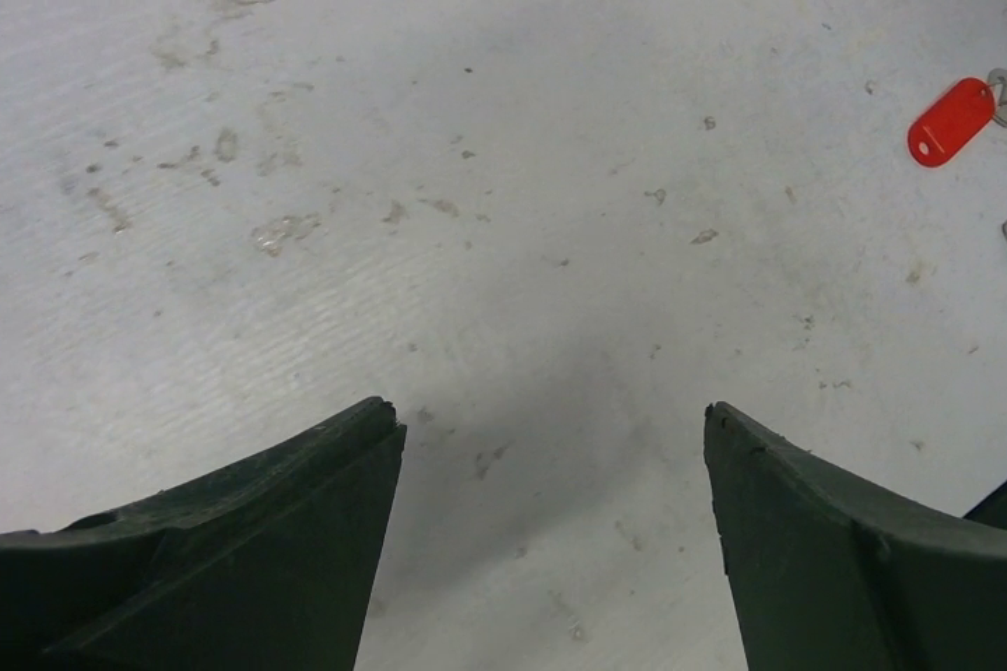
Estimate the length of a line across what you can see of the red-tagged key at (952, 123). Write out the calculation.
Actual size ≈ 2.1 cm
Edges: (934, 104), (968, 139)
Apparent size = √((968 - 934)² + (139 - 104)²) = 49 px
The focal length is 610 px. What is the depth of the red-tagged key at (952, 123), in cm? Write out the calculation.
Depth = focal length × actual size / apparent size = 610 × 2.1 / 49 = 26.1 cm
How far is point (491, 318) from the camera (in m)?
0.209
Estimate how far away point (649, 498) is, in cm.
21.9
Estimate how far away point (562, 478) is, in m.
0.212
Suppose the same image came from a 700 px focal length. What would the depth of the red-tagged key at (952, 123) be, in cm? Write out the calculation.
Depth = focal length × actual size / apparent size = 700 × 2.1 / 49 = 30.0 cm
